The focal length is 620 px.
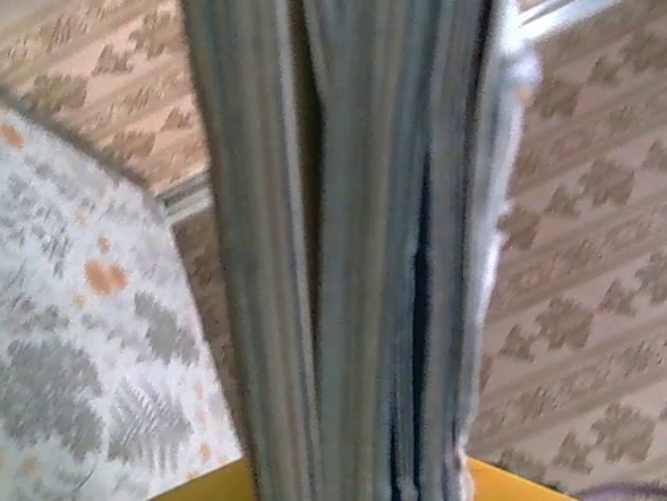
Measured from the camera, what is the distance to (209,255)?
3.027ft

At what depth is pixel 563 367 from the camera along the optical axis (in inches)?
29.49

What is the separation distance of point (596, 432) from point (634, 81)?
46.3 cm

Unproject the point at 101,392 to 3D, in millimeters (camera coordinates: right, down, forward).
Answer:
(-205, 126, 552)

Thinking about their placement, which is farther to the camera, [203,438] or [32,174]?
[203,438]

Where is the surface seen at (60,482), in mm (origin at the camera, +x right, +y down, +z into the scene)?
(-200, 170, 455)

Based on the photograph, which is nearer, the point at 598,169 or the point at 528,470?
the point at 528,470

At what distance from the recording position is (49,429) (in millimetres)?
470

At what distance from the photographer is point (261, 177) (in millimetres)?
54

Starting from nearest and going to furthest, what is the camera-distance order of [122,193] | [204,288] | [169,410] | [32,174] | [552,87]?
[32,174], [169,410], [122,193], [552,87], [204,288]

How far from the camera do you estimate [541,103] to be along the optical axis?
842mm

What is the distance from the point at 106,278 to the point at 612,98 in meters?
0.679

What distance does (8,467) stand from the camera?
0.417 meters

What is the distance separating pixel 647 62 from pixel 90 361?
77.9 centimetres

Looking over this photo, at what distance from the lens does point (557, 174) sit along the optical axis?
0.810 meters

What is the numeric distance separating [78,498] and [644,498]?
0.598 m

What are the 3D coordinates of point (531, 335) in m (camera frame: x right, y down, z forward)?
(0.249, 0.107, 0.767)

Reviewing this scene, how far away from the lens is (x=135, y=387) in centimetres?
60.5

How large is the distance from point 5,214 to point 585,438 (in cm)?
66.2

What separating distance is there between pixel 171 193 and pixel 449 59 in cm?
91.5

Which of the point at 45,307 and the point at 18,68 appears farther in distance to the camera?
the point at 18,68

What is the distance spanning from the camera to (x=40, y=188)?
0.604 meters

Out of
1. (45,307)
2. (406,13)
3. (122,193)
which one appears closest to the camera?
(406,13)
